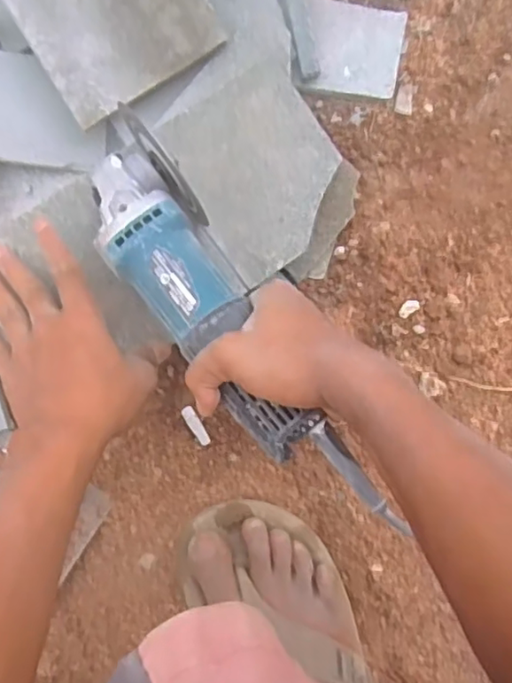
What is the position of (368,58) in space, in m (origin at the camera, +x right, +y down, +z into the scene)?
(0.101, -0.257, 0.565)

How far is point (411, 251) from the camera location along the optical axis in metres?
0.549

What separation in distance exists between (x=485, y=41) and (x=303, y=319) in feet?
1.229

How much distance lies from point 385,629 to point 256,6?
55.1cm

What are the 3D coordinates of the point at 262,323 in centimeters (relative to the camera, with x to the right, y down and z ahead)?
(0.4, -1.1, 38.0)

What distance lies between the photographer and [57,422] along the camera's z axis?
1.215 ft

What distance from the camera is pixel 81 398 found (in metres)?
0.385

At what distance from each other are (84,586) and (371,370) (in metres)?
0.367

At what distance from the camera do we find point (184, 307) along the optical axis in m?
0.409

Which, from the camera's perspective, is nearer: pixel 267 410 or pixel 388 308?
pixel 267 410

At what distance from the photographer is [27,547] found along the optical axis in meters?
0.314

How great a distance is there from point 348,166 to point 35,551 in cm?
39.5

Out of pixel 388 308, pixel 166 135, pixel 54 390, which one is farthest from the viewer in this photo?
pixel 388 308

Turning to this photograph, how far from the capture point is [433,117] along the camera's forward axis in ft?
1.852

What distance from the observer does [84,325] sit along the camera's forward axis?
16.40 inches

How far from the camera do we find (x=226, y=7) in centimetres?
54.1

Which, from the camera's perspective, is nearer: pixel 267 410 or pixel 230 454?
pixel 267 410

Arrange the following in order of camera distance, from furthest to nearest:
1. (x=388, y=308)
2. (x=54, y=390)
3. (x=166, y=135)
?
(x=388, y=308) > (x=166, y=135) > (x=54, y=390)

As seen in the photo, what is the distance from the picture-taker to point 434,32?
57.4 cm

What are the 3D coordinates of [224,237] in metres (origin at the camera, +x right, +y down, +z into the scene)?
(-0.026, -0.085, 0.500)

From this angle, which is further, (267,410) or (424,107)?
(424,107)

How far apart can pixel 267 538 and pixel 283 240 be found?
24.1 centimetres

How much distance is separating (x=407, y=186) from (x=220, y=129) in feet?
0.596
